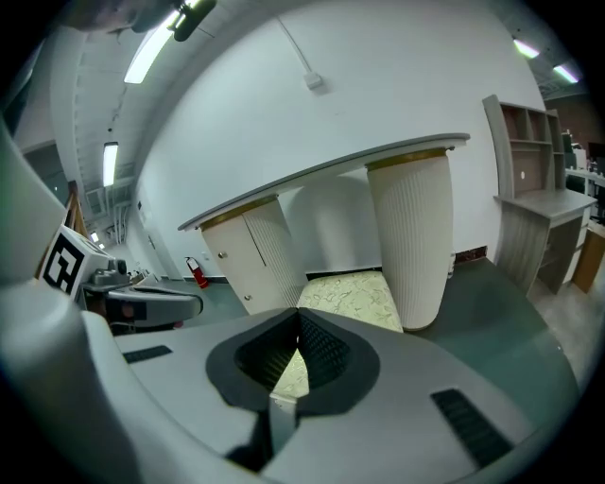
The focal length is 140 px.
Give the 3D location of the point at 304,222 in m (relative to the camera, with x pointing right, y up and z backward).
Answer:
(0.024, 0.101, -0.925)

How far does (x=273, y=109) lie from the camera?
0.69 meters

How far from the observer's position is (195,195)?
1.20 metres

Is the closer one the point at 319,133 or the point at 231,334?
the point at 231,334

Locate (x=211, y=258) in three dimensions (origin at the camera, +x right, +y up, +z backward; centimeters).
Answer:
(-106.7, -24.4, -151.5)

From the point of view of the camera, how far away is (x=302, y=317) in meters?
0.09

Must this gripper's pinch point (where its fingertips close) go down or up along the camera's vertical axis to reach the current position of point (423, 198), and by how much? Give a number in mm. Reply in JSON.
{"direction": "up", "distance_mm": 156}

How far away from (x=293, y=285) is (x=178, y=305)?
54.6cm

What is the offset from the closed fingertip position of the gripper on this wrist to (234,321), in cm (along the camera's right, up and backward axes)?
(-3.3, 0.2, 3.2)

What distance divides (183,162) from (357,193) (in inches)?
63.85

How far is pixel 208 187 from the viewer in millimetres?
1098

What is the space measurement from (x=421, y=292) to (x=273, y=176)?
0.98 metres

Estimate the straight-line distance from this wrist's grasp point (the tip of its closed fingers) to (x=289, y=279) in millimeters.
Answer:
531

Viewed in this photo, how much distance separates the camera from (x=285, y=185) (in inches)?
14.32

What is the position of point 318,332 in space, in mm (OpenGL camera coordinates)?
(10, -57, -76)

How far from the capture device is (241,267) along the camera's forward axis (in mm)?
528

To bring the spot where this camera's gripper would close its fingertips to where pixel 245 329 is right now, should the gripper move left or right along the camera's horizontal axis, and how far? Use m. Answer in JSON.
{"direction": "left", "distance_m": 0.024}

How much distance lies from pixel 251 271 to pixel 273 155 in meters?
0.72

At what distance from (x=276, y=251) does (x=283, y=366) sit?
1.653 feet

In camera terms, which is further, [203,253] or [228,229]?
[203,253]

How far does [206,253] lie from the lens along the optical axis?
4.966ft

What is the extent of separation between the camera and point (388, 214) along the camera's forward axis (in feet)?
1.29

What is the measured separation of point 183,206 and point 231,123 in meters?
1.10

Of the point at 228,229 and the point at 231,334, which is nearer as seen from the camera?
the point at 231,334

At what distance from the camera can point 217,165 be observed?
98.0 centimetres

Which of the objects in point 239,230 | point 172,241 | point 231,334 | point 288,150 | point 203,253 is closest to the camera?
point 231,334

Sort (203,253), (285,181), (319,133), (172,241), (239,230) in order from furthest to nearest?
(172,241)
(203,253)
(319,133)
(239,230)
(285,181)
